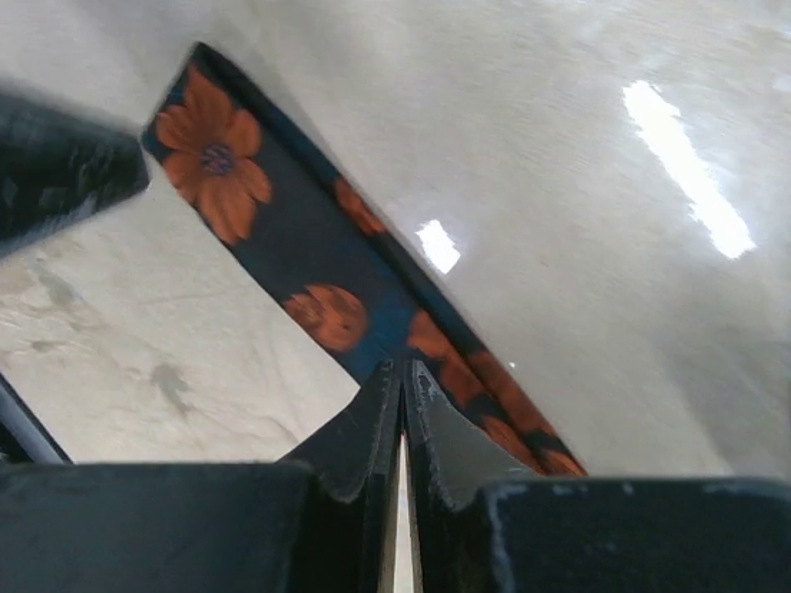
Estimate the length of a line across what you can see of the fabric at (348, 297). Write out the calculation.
True span ≈ 3.9 cm
Opposite edges: (309, 334), (403, 247)
Span in pixels = sqrt((403 - 309)^2 + (334 - 247)^2) = 128 px
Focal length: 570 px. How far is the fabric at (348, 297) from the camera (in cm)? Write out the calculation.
Distance = focal length * true span / span in pixels = 570 * 3.9 / 128 = 17.4 cm
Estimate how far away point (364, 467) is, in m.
0.078
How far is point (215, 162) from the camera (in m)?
0.158
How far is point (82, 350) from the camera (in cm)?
22.2
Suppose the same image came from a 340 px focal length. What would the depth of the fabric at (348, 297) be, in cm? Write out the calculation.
Distance = focal length * true span / span in pixels = 340 * 3.9 / 128 = 10.4 cm
